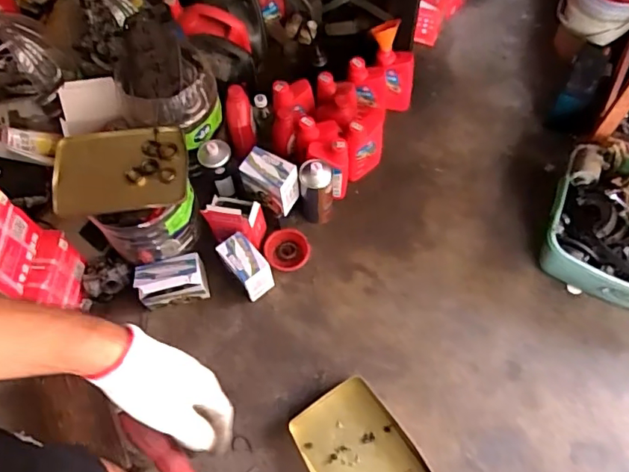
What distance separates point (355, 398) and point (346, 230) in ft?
1.551

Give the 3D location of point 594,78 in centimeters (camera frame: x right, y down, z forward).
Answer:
(77.2, -43.6, 150.3)

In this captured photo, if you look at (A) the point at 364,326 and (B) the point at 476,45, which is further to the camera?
(B) the point at 476,45

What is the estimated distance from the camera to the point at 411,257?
1454 millimetres

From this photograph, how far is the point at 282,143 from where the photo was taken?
1443mm

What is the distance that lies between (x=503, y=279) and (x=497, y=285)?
24 mm

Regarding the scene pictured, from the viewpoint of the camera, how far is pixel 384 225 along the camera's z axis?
1.503 m

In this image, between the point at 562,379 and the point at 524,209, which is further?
the point at 524,209

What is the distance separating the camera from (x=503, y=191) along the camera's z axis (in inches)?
61.57

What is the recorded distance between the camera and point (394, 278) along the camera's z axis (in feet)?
4.697

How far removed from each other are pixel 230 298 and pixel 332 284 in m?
0.280

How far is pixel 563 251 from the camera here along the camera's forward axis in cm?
130.9

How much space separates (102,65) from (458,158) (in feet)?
3.470

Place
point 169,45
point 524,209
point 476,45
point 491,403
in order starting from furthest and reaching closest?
1. point 476,45
2. point 524,209
3. point 491,403
4. point 169,45

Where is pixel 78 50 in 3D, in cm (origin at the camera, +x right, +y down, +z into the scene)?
(-64.8, -50.7, 141.5)

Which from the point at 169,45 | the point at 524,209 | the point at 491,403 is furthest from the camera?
the point at 524,209

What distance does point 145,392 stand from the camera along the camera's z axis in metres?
0.423

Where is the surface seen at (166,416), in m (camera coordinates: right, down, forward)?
(-0.124, 0.151, 0.429)

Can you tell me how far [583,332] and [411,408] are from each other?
49.4 cm

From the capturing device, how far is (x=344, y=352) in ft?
4.427

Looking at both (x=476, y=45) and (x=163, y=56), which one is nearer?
(x=163, y=56)

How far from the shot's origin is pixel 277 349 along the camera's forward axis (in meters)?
1.351

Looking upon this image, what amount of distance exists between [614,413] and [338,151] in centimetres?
91.4
